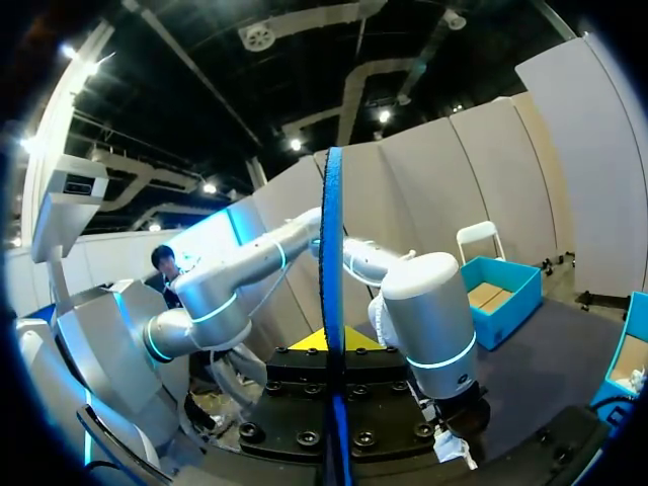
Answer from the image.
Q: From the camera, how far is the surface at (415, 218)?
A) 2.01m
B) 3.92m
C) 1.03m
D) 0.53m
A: A
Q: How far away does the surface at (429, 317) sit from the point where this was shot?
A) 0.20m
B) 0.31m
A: A
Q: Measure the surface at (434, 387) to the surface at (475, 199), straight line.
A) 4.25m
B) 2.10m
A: B
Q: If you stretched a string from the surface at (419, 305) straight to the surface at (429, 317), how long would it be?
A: 0.02m
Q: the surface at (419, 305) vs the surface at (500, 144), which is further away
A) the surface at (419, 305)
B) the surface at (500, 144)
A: B
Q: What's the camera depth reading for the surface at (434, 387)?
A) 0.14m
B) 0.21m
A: B
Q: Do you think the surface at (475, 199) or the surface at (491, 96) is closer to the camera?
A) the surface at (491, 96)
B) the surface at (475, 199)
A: B
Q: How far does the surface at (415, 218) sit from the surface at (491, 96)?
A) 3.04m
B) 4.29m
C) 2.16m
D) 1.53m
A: B
